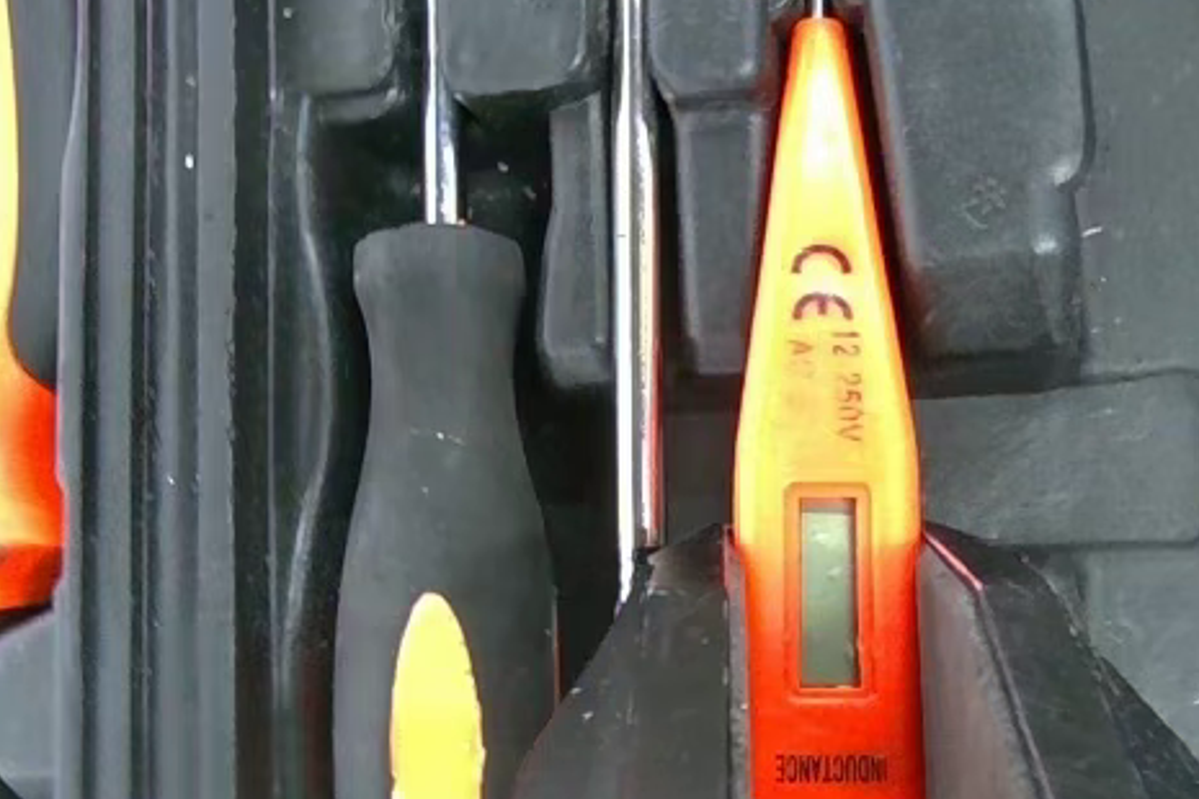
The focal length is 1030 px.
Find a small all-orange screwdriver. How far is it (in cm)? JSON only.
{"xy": [805, 220], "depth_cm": 9.6}
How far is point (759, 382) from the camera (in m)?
0.094
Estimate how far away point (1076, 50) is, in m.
0.101
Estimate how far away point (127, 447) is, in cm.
10.5
